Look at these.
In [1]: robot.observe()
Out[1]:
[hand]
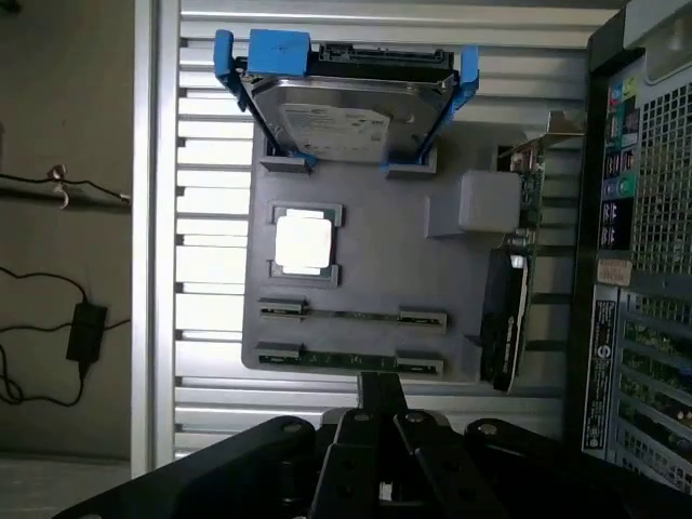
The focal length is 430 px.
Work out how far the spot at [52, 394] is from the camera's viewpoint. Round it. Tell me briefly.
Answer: The camera is 1.26m from the spot at [52, 394].
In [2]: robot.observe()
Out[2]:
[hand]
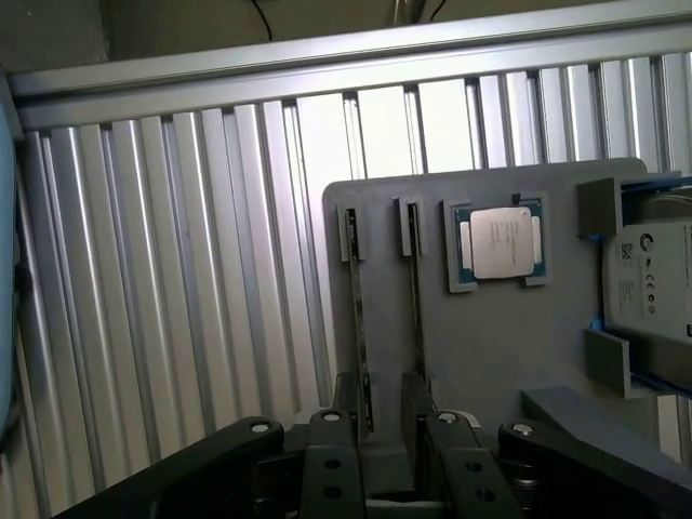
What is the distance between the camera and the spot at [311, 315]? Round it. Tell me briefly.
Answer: Around 0.28m.
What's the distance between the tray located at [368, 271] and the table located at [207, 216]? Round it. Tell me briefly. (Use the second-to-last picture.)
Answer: My estimate is 0.14m.
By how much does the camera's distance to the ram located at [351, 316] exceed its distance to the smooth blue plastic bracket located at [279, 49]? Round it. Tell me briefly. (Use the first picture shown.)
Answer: Depth difference is 0.16m.
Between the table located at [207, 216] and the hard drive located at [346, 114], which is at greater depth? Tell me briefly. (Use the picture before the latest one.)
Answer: The table is further.
